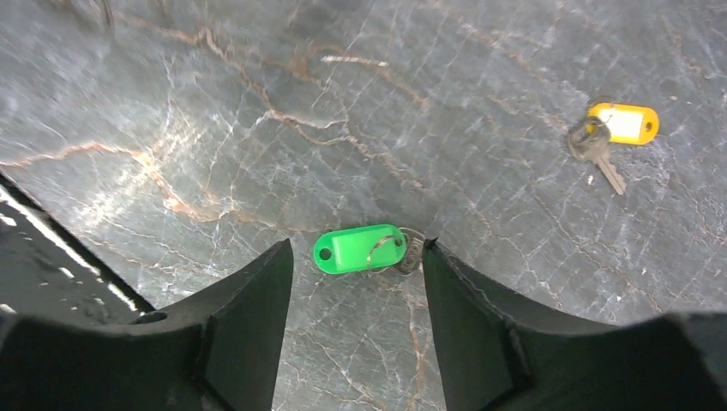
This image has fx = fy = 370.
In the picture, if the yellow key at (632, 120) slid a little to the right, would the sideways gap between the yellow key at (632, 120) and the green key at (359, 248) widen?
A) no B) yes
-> B
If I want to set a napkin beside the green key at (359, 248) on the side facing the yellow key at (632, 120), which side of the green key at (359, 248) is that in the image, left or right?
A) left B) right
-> B
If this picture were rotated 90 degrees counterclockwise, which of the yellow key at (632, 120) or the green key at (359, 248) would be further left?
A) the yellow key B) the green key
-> A
